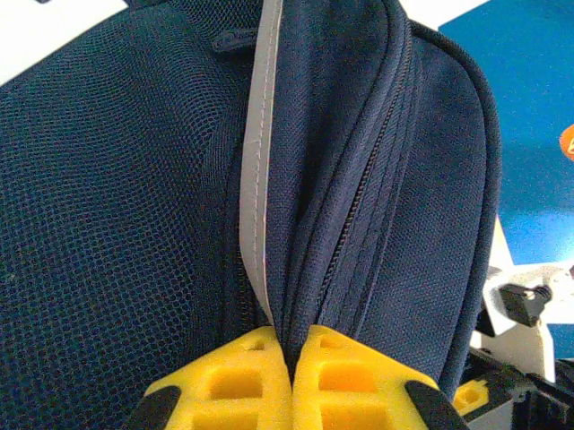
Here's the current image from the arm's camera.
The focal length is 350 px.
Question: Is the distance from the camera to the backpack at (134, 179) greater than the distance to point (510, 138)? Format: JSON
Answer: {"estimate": false}

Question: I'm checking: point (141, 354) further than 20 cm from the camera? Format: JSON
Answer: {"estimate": false}

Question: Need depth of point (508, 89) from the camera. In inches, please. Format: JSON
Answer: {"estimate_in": 20}

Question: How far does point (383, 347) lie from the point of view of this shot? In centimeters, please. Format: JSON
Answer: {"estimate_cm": 10}

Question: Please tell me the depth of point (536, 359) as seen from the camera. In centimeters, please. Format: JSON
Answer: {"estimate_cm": 22}

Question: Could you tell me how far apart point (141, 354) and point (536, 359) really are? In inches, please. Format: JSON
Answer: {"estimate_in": 10}

